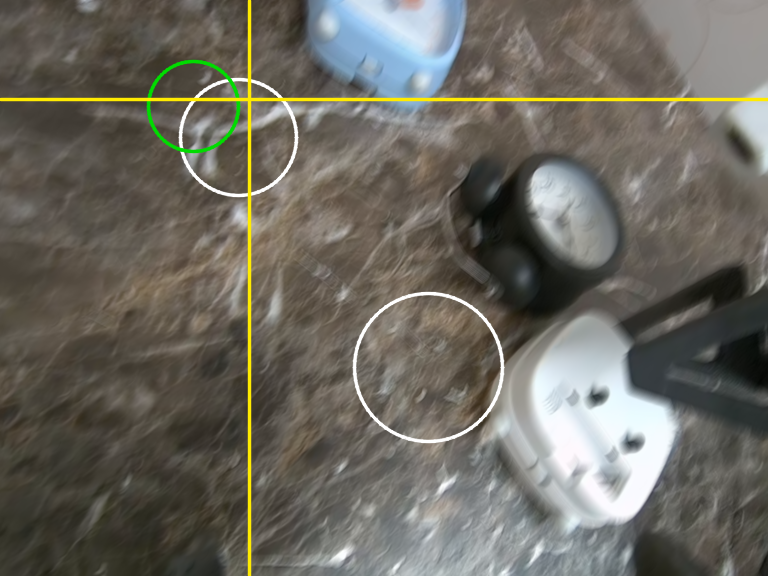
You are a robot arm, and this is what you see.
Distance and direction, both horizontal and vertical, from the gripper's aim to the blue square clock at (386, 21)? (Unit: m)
Left 0.024 m, up 0.122 m

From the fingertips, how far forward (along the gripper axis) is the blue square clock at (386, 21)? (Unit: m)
~0.225 m

